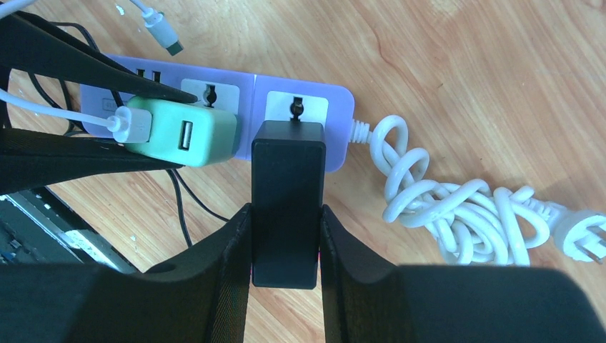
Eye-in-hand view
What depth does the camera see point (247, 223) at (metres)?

0.117

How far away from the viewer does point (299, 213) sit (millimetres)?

128

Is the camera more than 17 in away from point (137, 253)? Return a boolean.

false

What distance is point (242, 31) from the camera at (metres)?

0.193

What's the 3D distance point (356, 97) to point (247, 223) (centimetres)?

12.3

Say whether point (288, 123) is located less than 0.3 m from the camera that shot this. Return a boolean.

true

